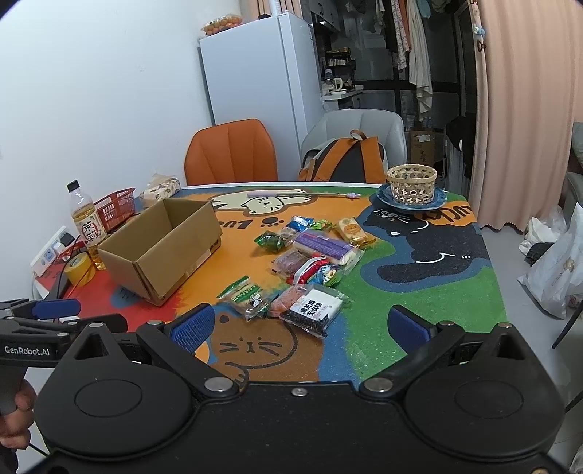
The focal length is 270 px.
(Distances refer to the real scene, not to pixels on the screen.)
The distance of the spot at (188, 46) from the spot at (195, 139) is about 56.1 cm.
The camera is separated from the spot at (256, 160) by 131.9 cm.
The z-distance from the camera to the spot at (337, 178) is 96.7 cm.
As far as I can tell, the spot at (216, 25) is 106.3 cm from the camera.
The depth of the spot at (195, 139) is 129.8 cm.
